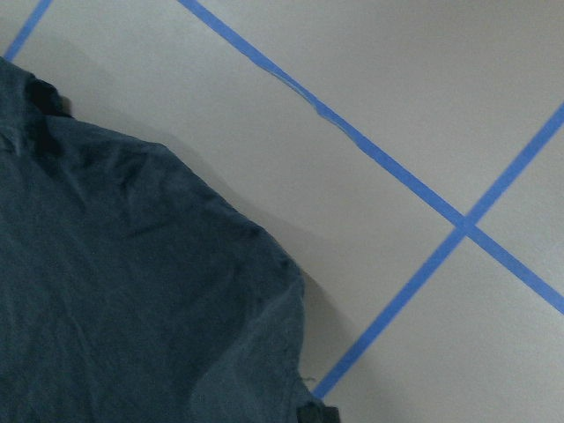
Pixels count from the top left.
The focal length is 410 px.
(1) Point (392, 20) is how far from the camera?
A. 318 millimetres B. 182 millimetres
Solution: A
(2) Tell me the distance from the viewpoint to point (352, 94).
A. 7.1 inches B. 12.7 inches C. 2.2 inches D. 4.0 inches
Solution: B
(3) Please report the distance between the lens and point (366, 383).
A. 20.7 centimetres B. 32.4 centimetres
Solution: B
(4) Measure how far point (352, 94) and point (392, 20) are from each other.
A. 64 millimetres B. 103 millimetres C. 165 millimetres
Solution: A
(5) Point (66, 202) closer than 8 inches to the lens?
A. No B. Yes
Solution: A
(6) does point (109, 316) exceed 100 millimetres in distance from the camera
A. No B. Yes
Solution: B
